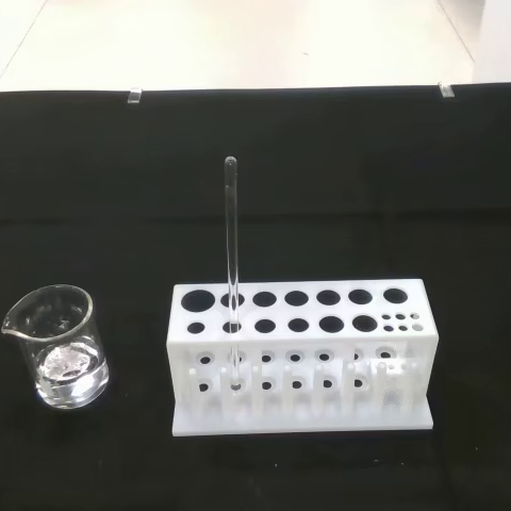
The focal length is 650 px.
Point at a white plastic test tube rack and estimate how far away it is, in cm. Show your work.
Pixel: (336, 356)
Edges: (170, 360), (434, 353)
Size in the image = √((434 - 170)² + (360 - 353)²) = 264 px
True size ≈ 22.5 cm
Distance = focal length × true size / size in the image = 650 × 22.5 / 264 = 55.4 cm
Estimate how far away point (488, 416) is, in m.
0.589
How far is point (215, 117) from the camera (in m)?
0.989
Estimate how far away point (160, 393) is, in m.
0.608
